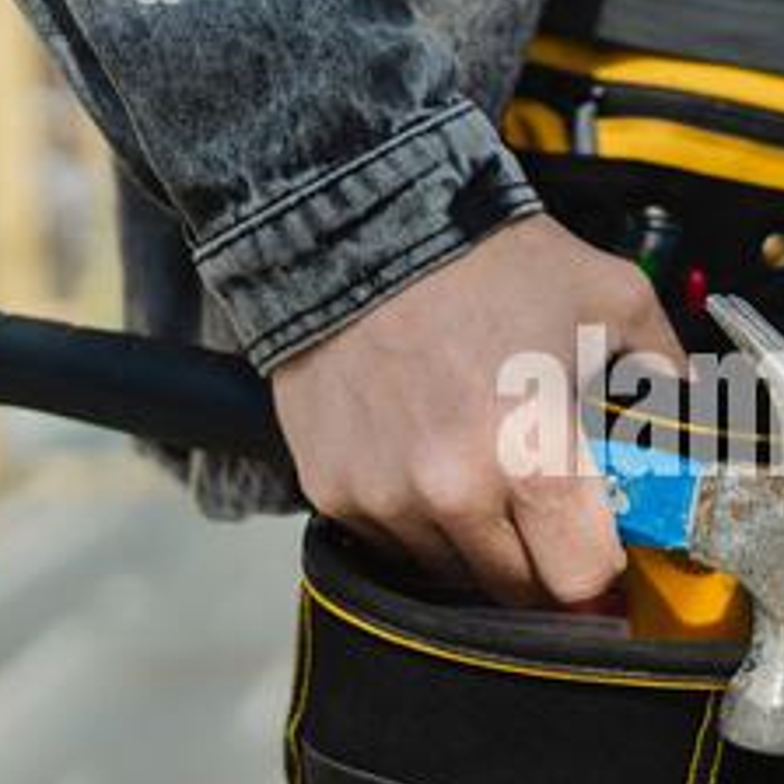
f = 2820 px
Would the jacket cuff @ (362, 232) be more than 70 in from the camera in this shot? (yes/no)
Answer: No
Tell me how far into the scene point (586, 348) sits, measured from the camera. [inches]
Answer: Approximately 32.6 in
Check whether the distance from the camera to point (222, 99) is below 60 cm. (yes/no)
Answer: No
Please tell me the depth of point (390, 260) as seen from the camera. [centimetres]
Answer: Approximately 82.0 cm
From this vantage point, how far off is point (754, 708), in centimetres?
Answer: Approximately 83.5 cm
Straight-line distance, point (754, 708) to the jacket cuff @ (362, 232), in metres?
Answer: Approximately 0.181 m
